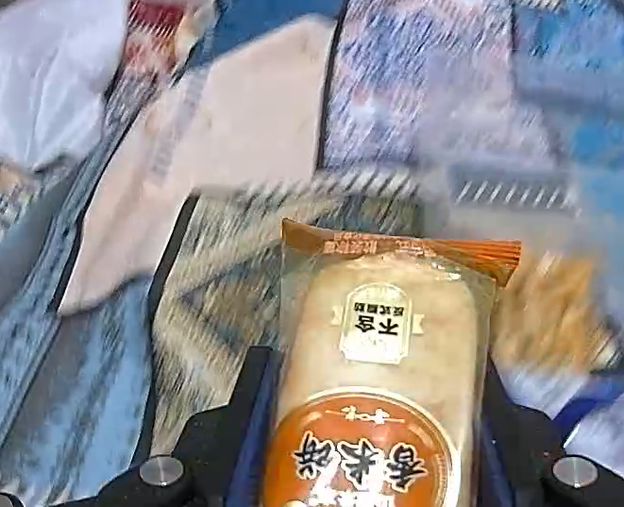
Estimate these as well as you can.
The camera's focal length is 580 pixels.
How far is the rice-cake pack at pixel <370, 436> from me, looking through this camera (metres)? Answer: The camera is 0.094 metres from the rice-cake pack at pixel <370, 436>.
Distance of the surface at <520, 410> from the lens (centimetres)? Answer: About 9.4 centimetres from the camera.
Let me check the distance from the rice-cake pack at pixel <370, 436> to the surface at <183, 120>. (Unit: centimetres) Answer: Looks like 35.4 centimetres.
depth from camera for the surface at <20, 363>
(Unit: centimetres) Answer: It's about 29.1 centimetres away.
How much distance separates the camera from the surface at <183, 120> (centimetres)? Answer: Maybe 40.8 centimetres.
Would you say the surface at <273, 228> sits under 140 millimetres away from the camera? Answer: No
